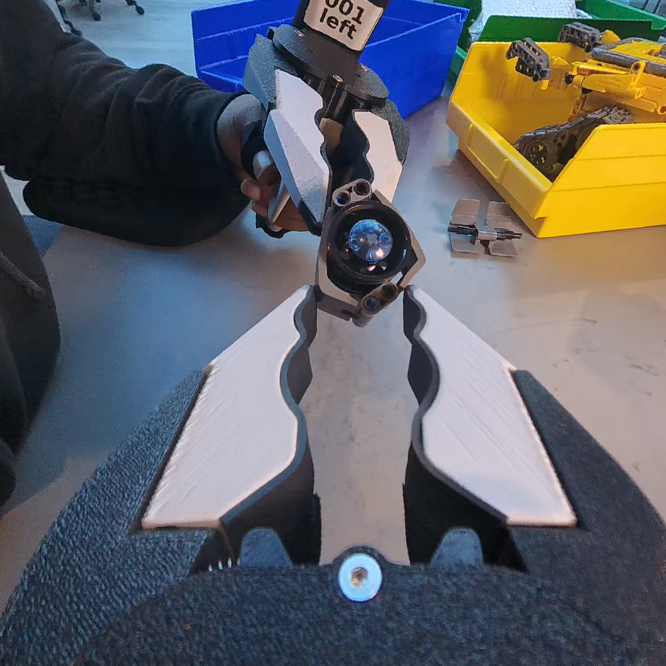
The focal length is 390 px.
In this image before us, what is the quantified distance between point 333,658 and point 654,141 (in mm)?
370

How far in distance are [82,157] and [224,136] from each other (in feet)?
0.423

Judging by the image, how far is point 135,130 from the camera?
12.05 inches

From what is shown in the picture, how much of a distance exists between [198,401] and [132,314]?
0.217 m

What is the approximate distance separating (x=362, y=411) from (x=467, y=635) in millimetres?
178

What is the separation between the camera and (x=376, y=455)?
0.206 metres

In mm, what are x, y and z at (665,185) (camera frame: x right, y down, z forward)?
(284, -125, 304)

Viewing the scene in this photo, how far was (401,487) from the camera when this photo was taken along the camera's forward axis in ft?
0.639

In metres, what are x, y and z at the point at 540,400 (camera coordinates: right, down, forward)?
(0.046, 0.015, 0.082)

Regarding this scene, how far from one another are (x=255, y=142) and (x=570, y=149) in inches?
13.51

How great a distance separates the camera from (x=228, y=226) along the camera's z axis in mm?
344

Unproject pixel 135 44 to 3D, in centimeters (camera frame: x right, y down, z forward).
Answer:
(-142.9, -211.4, 293.3)

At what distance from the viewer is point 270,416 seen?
0.270 ft

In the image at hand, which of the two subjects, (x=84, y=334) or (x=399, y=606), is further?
(x=84, y=334)

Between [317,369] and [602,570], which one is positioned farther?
[317,369]

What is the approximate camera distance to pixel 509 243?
0.324 meters

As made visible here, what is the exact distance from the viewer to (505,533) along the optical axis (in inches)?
2.39

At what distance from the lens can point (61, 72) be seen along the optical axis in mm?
307

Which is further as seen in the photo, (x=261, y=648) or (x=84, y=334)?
(x=84, y=334)

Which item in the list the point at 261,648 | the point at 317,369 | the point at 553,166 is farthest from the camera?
the point at 553,166

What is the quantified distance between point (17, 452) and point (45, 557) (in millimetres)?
190

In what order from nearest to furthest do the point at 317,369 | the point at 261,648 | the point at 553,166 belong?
1. the point at 261,648
2. the point at 317,369
3. the point at 553,166

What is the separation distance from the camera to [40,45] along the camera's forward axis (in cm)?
30.3
